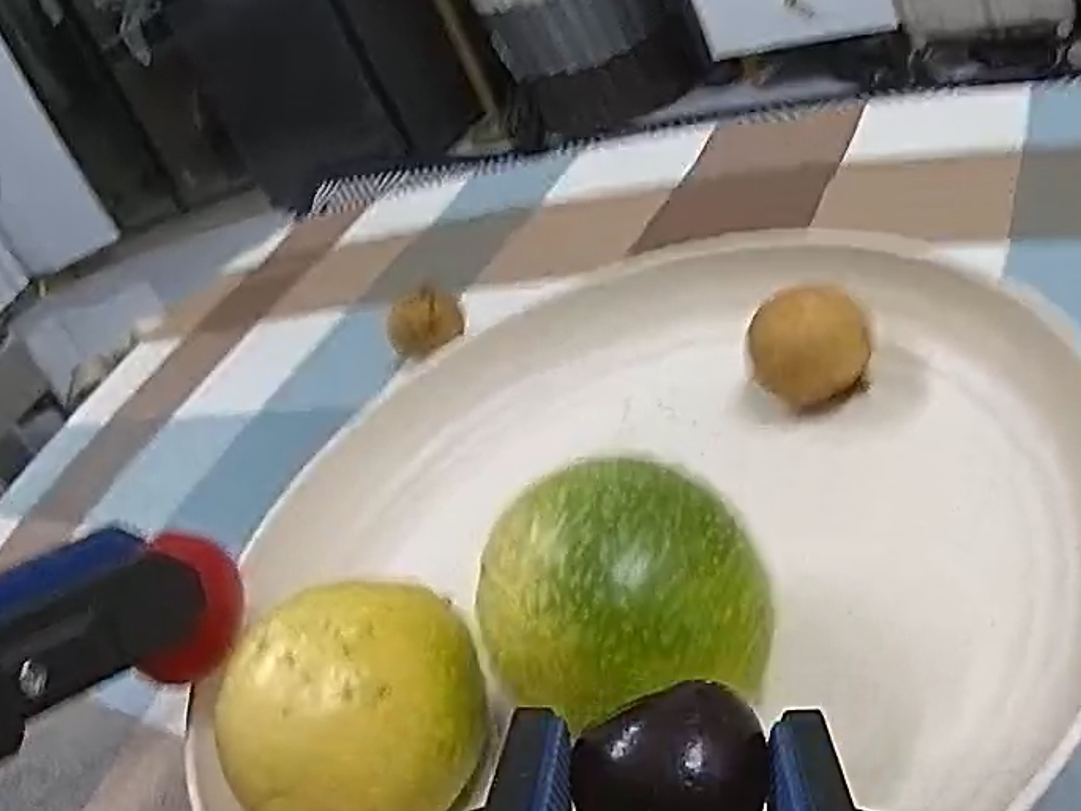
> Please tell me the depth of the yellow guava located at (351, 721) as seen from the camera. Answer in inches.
Approximately 5.8 in.
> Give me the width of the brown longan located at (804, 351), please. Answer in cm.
Approximately 2.8 cm.
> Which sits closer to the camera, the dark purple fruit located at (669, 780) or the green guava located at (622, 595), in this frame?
The dark purple fruit.
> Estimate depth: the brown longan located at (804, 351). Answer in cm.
Approximately 20.8 cm.
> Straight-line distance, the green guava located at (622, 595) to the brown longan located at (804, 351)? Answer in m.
Approximately 0.089 m.
